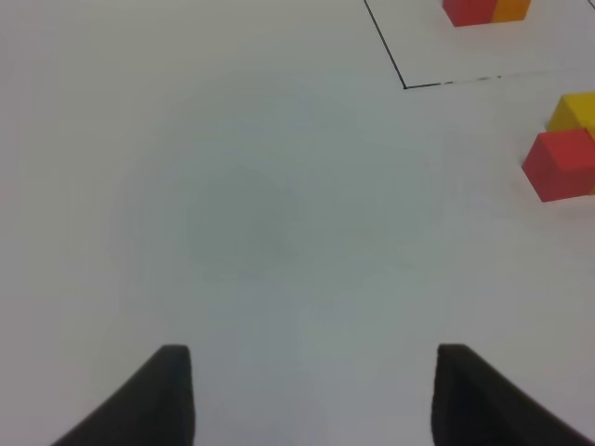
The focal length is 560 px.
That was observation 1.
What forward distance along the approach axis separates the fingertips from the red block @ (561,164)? 12.3 inches.
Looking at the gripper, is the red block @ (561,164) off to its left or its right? Right.
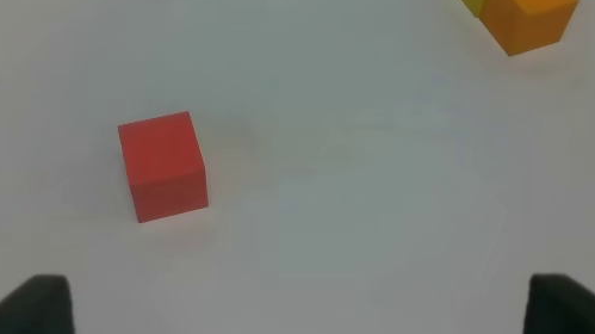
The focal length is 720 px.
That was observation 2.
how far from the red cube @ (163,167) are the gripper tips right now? 10.4 inches.
